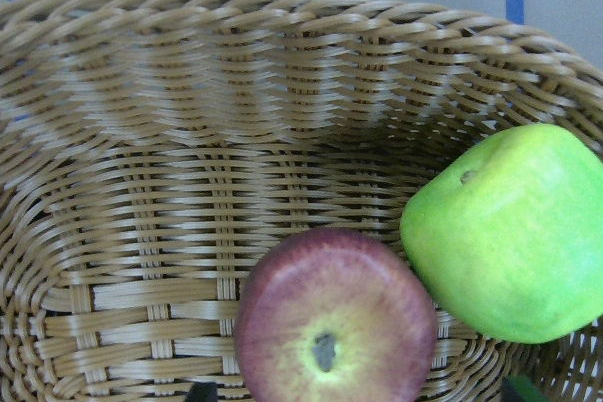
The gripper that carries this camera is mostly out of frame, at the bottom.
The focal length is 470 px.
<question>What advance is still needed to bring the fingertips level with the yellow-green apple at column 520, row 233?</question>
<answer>0.8 cm</answer>
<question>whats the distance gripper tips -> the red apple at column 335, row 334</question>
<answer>2.3 cm</answer>
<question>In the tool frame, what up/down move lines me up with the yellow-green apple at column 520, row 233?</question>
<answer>up by 5.3 cm</answer>
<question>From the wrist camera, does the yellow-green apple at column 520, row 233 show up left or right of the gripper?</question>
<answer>right</answer>
